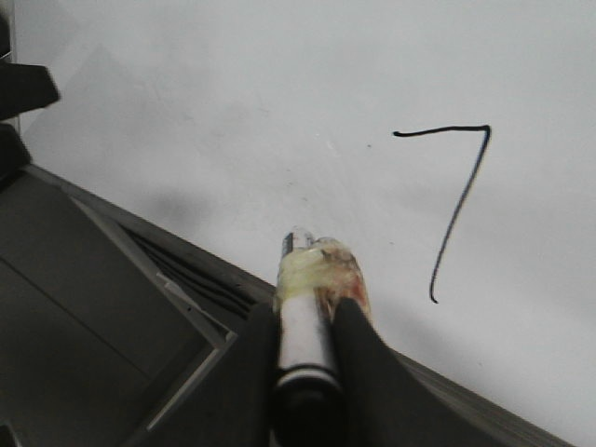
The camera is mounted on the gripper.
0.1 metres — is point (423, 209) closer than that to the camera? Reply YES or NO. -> NO
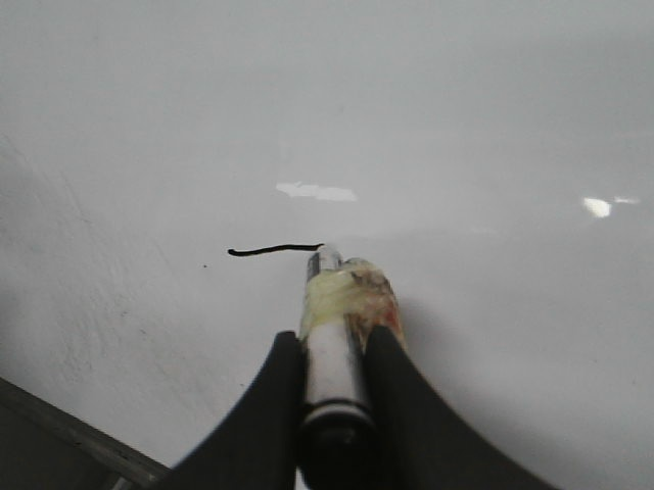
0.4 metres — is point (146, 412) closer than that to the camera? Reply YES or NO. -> YES
